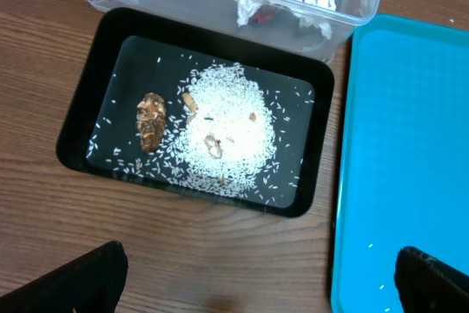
**As a diptych made by cutting this image in two, which panel shows the part of the teal tray seen at (444, 82), right or left?**
Right.

**Turn this picture through a full turn: is the teal tray seen at (444, 82) then on the right or left of it?**
Right.

